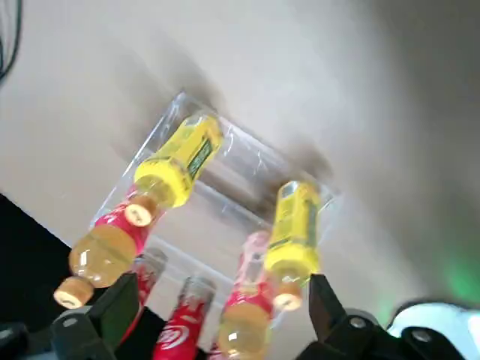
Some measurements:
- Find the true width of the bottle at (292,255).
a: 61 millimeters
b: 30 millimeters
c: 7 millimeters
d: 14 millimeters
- a
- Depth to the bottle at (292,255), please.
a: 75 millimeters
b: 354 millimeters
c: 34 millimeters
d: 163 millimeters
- b
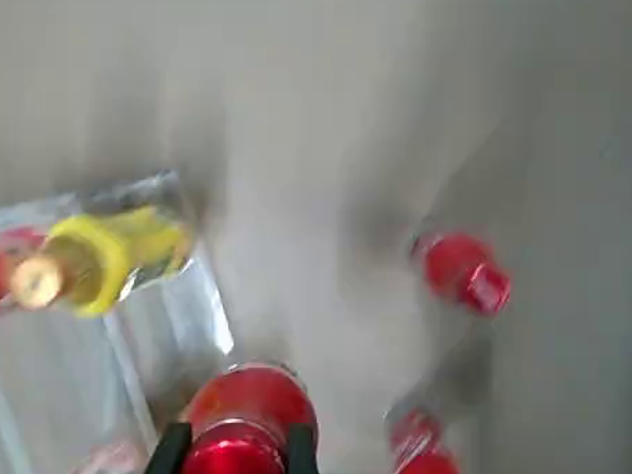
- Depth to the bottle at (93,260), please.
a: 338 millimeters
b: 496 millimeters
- a
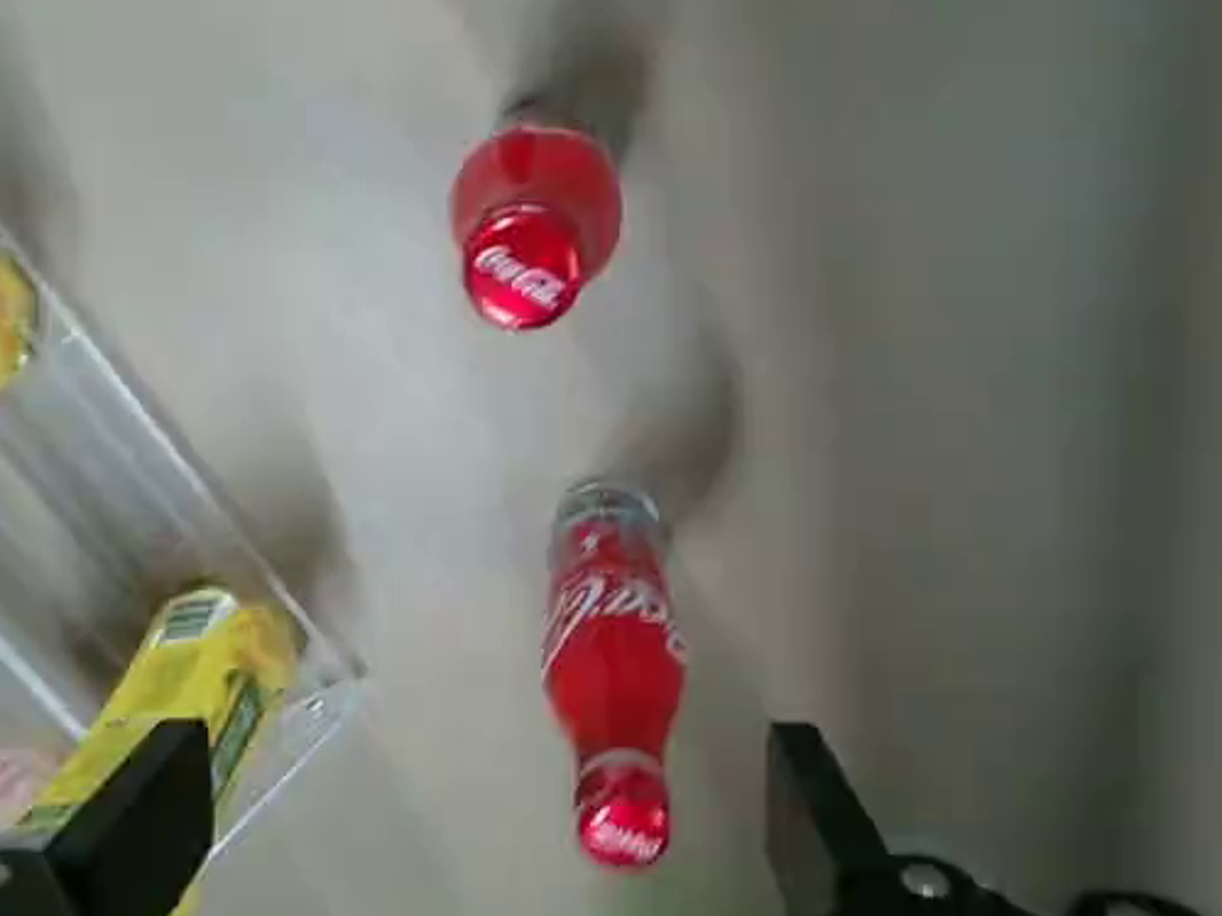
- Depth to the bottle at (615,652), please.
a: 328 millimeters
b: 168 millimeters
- a
